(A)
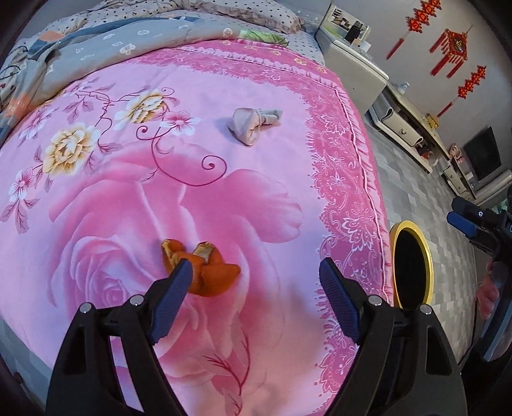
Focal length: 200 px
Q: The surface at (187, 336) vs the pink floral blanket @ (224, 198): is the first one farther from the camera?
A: No
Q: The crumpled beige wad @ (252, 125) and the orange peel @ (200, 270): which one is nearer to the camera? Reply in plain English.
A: Should be the orange peel.
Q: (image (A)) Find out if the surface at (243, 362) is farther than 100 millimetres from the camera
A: Yes
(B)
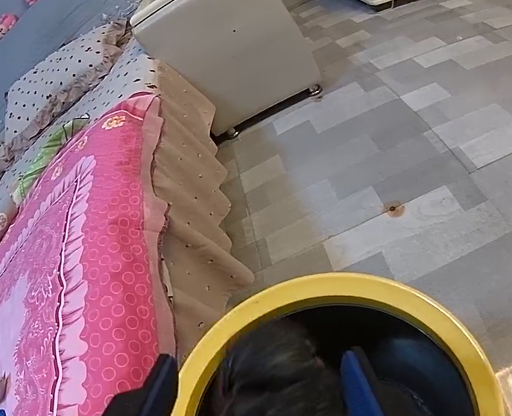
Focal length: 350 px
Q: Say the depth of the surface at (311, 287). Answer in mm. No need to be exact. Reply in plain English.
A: It's about 279 millimetres away.
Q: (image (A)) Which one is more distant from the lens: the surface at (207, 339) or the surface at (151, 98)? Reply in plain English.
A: the surface at (151, 98)
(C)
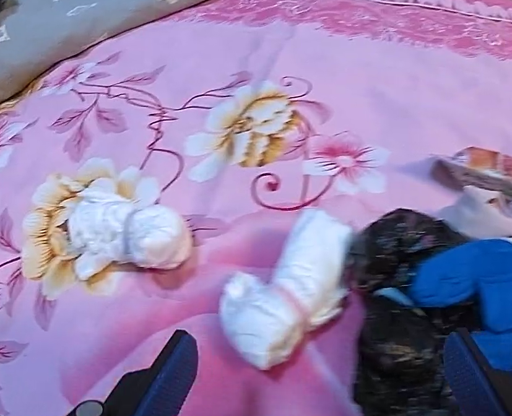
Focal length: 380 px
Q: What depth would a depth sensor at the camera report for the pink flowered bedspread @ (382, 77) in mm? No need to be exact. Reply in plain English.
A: 323 millimetres from the camera.
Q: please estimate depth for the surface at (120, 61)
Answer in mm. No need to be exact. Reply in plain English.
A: I'd say 374 millimetres.
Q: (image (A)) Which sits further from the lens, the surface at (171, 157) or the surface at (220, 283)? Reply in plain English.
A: The surface at (171, 157) lies farther out.
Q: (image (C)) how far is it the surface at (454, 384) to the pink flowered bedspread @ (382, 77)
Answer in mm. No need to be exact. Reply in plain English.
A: Straight line: 297 millimetres.
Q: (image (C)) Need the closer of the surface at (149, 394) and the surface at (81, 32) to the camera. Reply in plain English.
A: That would be the surface at (149, 394).
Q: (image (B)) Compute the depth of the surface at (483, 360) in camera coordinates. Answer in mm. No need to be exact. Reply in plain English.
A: Looks like 182 millimetres.
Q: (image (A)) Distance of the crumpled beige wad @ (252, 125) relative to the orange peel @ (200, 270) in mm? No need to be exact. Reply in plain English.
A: 221 millimetres
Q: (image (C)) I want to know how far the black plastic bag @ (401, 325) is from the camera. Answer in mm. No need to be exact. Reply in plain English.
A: Looks like 154 millimetres.
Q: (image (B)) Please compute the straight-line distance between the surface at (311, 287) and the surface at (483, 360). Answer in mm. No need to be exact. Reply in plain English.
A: Around 148 millimetres.
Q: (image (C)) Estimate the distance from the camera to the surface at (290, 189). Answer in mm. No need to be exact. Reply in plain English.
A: Depth: 250 millimetres.
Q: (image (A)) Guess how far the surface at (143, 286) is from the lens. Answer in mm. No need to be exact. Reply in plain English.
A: It's 148 millimetres away.
